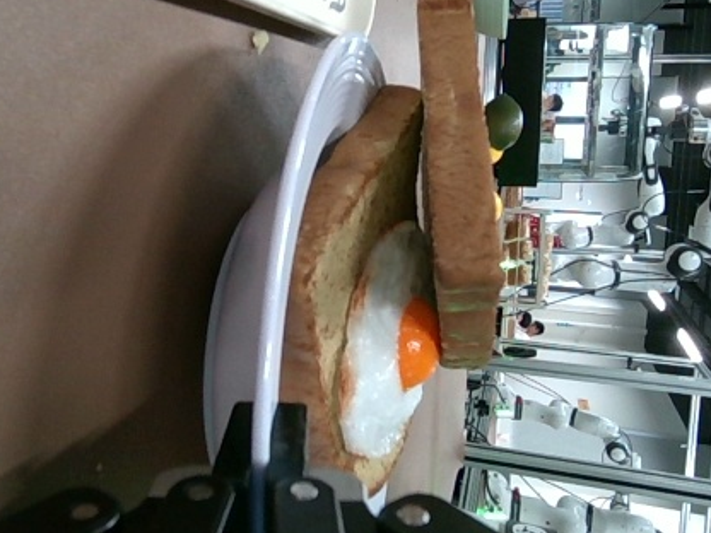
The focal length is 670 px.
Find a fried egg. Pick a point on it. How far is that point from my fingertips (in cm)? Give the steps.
Where the fingertips would meet: pixel (268, 464), depth ≈ 16.4 cm
Fried egg: pixel (381, 352), depth ≈ 21.4 cm
Forward = object depth - fingertip depth = 21.4 - 16.4 = 5.0 cm
Right of the fingertips ≈ 3.4 cm
Down from the fingertips ≈ -1.8 cm
Straight-line distance = √(forward² + right² + down²) = √(5.0² + 3.4² + (-1.8)²) = 6.3 cm
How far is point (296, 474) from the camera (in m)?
0.126
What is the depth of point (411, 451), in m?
0.638
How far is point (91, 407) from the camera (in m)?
0.145
